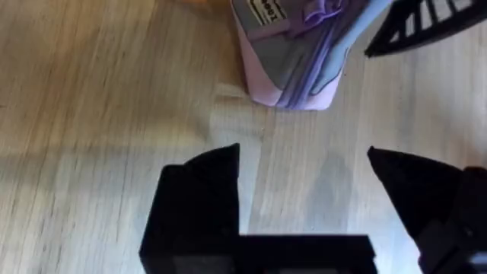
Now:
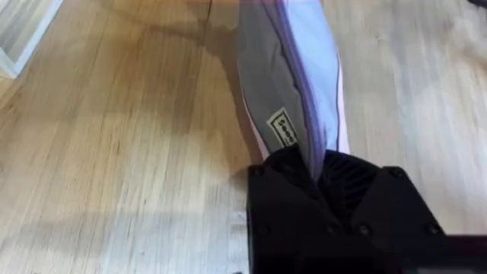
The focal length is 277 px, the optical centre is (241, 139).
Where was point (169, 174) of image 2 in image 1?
[152, 32]
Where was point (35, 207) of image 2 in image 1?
out of view
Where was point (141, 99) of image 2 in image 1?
out of view
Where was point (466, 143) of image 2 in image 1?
[465, 60]
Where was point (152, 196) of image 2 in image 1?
[132, 51]
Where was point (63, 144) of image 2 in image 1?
out of view
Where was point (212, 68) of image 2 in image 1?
out of view
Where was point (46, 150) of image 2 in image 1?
out of view
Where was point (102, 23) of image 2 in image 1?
out of view
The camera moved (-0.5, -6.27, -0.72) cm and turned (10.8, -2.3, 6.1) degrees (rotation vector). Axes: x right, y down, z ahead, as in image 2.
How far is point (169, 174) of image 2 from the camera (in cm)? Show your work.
Same point in image 1: (152, 32)
Lens distortion: small
With the camera's turn undone = (152, 32) rotated by (-10.8, 2.3, -6.1) degrees = (161, 98)
Disparity in y = 98 - 174 = -76 px
Pixels from centre = 98 - 139 = -41 px
Depth = (focal length × move down - pixels from centre × move ahead) / disparity = (277 × (-6.27) - (-41) × (-0.72)) / (-76) = (-1736.79 - 29.52) / (-76) = -1766.31 / (-76) = 23.2 cm
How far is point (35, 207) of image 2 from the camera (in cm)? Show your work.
Same point in image 1: out of view, so can't triangulate
Depth ≈ 20.0 cm
